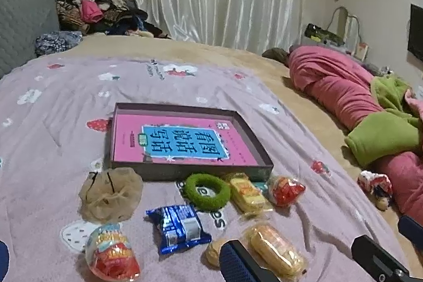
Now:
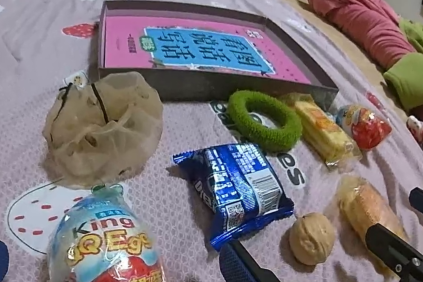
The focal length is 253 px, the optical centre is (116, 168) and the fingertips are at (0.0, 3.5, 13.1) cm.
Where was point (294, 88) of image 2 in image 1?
[236, 169]
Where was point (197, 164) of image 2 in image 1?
[157, 215]
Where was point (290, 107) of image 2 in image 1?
[227, 182]
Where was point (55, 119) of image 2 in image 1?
[89, 189]
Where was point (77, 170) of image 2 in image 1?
[98, 215]
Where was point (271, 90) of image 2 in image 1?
[219, 171]
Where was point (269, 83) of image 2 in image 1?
[219, 167]
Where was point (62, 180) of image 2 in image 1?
[90, 219]
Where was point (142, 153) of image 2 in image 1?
[130, 209]
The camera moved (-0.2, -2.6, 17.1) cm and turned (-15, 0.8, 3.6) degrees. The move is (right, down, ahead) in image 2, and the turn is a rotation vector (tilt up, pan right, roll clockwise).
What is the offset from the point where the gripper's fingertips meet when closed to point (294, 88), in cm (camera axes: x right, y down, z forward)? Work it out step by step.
Same point in image 1: (236, 169)
Lens distortion: too large to triangulate
Depth ≈ 21.6 cm
Right of the camera ≈ 19.5 cm
Down from the camera ≈ -8.8 cm
Offset = (right, down, depth) − fingertips = (19.5, -8.8, 21.6) − (0.0, 3.5, 13.1) = (19.5, -12.3, 8.5) cm
Would the fingertips close on that exact spot? no
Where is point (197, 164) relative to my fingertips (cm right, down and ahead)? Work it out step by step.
Same point in image 1: (157, 215)
Lens distortion: small
Without the rotation = (157, 215) rotated by (15, -0.8, -3.6) degrees = (154, 146)
Parallax in x = 154 − 197 = -43 px
Pixels from centre = 154 − 116 = 38 px
Depth = (focal length × move right − pixels from centre × move ahead) ÷ parallax = (253 × (-0.2) − 38 × 17.1) ÷ (-43) = (-50.6 − 649.8) ÷ (-43) = -700.4 ÷ (-43) = 16.3 cm
Right of the camera ≈ 5.4 cm
Down from the camera ≈ -0.3 cm
Offset = (right, down, depth) − fingertips = (5.4, -0.3, 16.3) − (0.0, 3.5, 13.1) = (5.4, -3.8, 3.2) cm
Would the fingertips close on that exact spot? no
